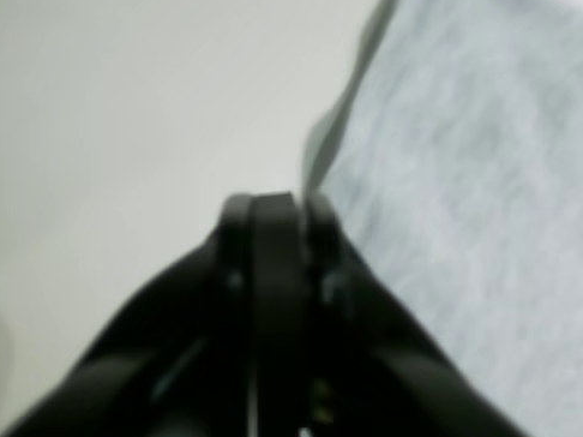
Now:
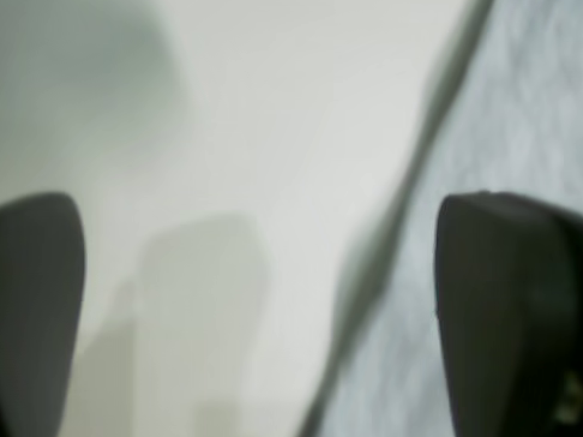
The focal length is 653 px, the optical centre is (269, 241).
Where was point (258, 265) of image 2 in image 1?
[256, 141]
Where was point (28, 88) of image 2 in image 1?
[92, 9]
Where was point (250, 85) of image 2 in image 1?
[250, 18]
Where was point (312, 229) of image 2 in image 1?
[295, 119]
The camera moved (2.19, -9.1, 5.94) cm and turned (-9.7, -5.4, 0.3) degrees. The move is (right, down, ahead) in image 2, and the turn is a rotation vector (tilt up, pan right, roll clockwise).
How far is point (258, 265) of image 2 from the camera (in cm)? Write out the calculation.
In image 1: (256, 141)
Lens distortion: small
Corrected for the turn = (256, 141) rotated by (9.7, 5.4, -0.3) degrees = (318, 23)
Shift in y = 23 − 265 = -242 px
Pixels from centre = 23 − 241 = -218 px
Depth = (focal length × move down − pixels from centre × move ahead) / shift = (653 × (-9.1) − (-218) × 5.94) / (-242) = (-5942.3 − (-1294.92)) / (-242) = -4647.38 / (-242) = 19.2 cm
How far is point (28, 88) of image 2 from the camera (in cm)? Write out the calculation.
In image 1: (92, 9)
Lens distortion: small
Corrected for the turn = (92, 9) rotated by (9.7, 5.4, -0.3) degrees = (144, -117)
Shift in y = -117 − 88 = -205 px
Pixels from centre = -117 − 241 = -358 px
Depth = (focal length × move down − pixels from centre × move ahead) / shift = (653 × (-9.1) − (-358) × 5.94) / (-205) = (-5942.3 − (-2126.52)) / (-205) = -3815.78 / (-205) = 18.6 cm
